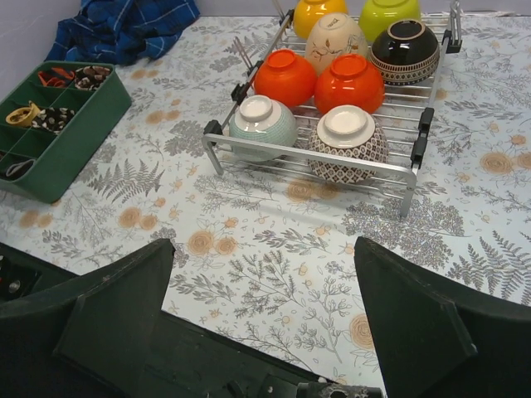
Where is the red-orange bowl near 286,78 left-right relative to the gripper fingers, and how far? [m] Right: 0.032 m.
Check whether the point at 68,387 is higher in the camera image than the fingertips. No.
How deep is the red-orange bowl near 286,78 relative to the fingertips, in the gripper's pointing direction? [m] About 0.396 m.
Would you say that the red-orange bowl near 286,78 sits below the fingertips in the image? No.
